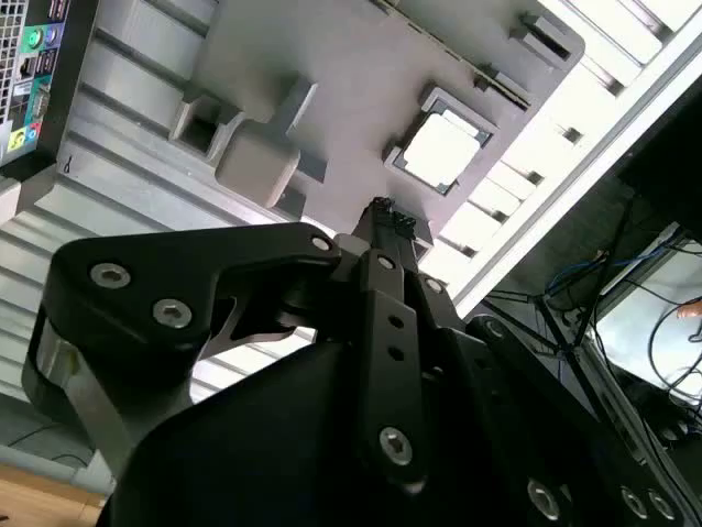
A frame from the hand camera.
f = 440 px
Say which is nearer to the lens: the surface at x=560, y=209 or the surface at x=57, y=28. It looks like the surface at x=57, y=28 is nearer.
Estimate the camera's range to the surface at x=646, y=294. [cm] The depth is 126.0 centimetres.
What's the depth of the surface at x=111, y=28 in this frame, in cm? Estimated at 28.6 centimetres.
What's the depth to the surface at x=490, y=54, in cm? Looks like 28.6 centimetres.
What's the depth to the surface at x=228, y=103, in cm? It's 30.6 centimetres away.
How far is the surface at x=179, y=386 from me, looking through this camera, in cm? The surface at x=179, y=386 sits about 7.4 centimetres away.
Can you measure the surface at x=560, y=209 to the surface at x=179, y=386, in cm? That's roughly 34.8 centimetres.
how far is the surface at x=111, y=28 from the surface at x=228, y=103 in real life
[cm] It's about 8.8 centimetres.
